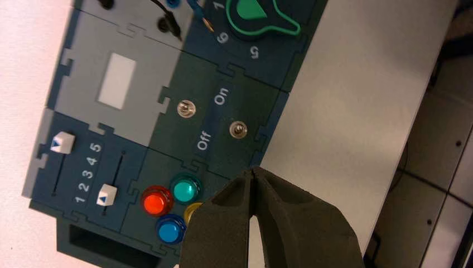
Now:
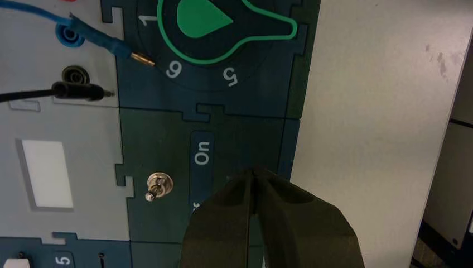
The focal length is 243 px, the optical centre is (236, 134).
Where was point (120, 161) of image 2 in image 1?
[167, 85]
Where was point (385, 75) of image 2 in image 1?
[359, 105]
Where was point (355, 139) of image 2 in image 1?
[328, 148]
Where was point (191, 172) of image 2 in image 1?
[209, 107]
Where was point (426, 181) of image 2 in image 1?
[378, 202]
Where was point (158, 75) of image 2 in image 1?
[212, 38]
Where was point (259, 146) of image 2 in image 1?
[259, 103]
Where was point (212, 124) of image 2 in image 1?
[233, 78]
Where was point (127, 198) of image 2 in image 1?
[160, 113]
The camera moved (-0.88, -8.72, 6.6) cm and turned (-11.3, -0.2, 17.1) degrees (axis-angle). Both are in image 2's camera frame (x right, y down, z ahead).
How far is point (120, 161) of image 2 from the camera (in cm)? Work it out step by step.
Match in image 1: (167, 85)
Lens distortion: small
With the camera's turn undone = (167, 85) rotated by (11.3, 0.2, -17.1) degrees = (145, 57)
Shift in y = 57 - 161 = -104 px
Pixels from centre = 57 - 134 = -77 px
Depth = (focal length * move down - pixels from centre * move ahead) / shift = (243 * (-8.72) - (-77) * 6.6) / (-104) = (-2118.96 - (-508.2)) / (-104) = -1610.76 / (-104) = 15.5 cm
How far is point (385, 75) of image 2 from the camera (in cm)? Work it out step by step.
Match in image 1: (359, 105)
Lens distortion: small
With the camera's turn undone = (359, 105) rotated by (11.3, 0.2, -17.1) degrees = (345, 17)
Shift in y = 17 - 75 = -58 px
Pixels from centre = 17 - 134 = -117 px
Depth = (focal length * move down - pixels from centre * move ahead) / shift = (243 * (-8.72) - (-117) * 6.6) / (-58) = (-2118.96 - (-772.2)) / (-58) = -1346.76 / (-58) = 23.2 cm
